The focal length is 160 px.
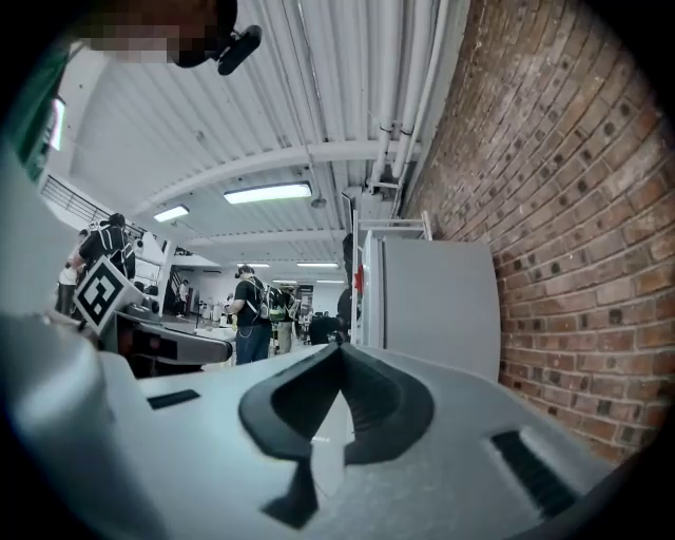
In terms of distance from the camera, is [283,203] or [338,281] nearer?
[283,203]

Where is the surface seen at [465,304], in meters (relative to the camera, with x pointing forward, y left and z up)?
(0.486, -0.462, -0.145)

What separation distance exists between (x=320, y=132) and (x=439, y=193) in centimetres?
131.6

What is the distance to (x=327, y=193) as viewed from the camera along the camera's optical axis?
228.6cm

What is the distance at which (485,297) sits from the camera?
1.586 ft

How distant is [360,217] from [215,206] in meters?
2.671

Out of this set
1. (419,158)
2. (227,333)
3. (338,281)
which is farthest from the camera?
(338,281)

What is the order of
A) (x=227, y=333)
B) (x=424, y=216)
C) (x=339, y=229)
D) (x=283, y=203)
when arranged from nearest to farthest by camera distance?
1. (x=424, y=216)
2. (x=227, y=333)
3. (x=283, y=203)
4. (x=339, y=229)

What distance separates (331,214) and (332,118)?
1.611 metres

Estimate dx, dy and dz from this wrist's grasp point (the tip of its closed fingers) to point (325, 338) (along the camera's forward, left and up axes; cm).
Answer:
(291.3, 28.5, -142.1)

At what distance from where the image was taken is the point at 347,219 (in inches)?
100.58

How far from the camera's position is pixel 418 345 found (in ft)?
1.529

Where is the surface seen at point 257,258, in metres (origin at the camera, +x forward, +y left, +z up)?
(4.187, 2.313, 0.168)

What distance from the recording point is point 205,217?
276.9 centimetres

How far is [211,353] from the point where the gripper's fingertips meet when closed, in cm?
13.5

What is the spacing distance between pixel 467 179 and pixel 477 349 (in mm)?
886

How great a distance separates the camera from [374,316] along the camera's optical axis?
0.499 meters

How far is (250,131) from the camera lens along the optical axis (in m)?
1.297

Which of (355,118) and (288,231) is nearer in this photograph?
(355,118)

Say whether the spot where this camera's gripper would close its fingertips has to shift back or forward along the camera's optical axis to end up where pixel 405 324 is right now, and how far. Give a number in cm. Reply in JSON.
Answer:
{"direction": "forward", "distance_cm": 38.4}

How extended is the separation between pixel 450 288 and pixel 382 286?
0.854 ft

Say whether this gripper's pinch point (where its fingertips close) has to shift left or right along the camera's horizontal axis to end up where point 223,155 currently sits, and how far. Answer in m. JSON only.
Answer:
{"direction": "left", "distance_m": 1.499}

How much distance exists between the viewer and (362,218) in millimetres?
2344

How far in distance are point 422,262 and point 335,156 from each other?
1508 millimetres

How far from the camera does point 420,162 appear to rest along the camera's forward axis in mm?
1349

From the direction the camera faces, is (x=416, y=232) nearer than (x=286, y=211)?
Yes

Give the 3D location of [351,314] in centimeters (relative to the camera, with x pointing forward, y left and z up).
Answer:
(102.7, -7.9, -33.3)
